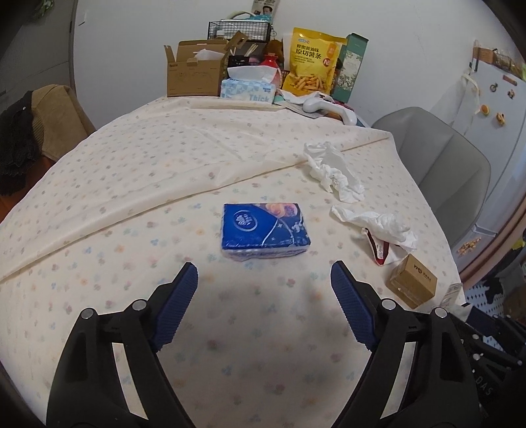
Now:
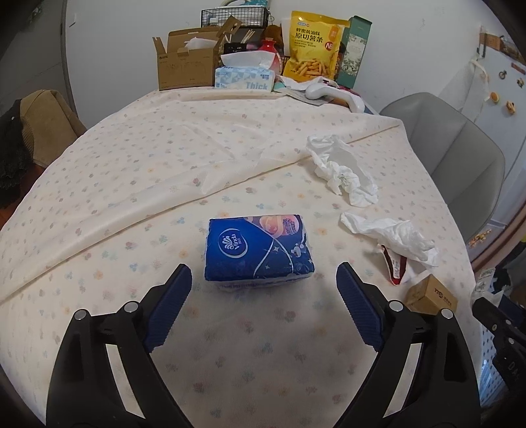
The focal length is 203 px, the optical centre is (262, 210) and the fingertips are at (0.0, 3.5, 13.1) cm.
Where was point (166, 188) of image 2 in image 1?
[185, 178]
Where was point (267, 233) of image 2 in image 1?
[272, 214]
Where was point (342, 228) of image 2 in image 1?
[332, 218]
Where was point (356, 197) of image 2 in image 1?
[345, 194]
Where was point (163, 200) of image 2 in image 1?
[183, 187]
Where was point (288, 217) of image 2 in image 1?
[289, 204]
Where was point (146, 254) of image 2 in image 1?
[166, 231]
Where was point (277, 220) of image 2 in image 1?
[280, 206]
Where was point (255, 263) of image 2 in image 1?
[263, 235]
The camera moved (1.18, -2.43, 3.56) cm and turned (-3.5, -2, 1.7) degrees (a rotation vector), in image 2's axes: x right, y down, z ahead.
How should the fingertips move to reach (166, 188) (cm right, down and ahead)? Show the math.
Same point in image 1: (185, 178)
Lens distortion: too large to triangulate
Estimated depth ~ 17.3 cm
Right of the camera ~ -9.0 cm
Down from the camera ~ -2.1 cm
From the fingertips = (right, down, depth) - fingertips = (-9.0, -2.1, 17.3) - (0.0, 3.5, 13.1) = (-9.0, -5.6, 4.2) cm
Between the fingers? no
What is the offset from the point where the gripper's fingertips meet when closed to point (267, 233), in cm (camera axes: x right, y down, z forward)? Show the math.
Same point in image 1: (272, 214)
Lens distortion: small
With the camera's turn undone = (272, 214) rotated by (3.5, 2, -1.7) degrees = (279, 201)
Shift in y = 201 - 233 = -32 px
Pixels from centre = 201 - 210 = -9 px
Depth = (focal length * move down - pixels from centre * move ahead) / shift = (203 * (-2.43) - (-9) * 3.56) / (-32) = (-493.29 - (-32.04)) / (-32) = -461.25 / (-32) = 14.4 cm
Right of the camera = (x - centre x) * depth / focal length = (267 - 262) * 14.4 / 203 = 0.4 cm
Down from the camera = (y - centre y) * depth / focal length = (233 - 210) * 14.4 / 203 = 1.6 cm
From the fingertips = (right, down, depth) - fingertips = (0.4, 1.6, 14.4) - (0.0, 3.5, 13.1) = (0.4, -1.9, 1.3) cm
Between the fingers? no
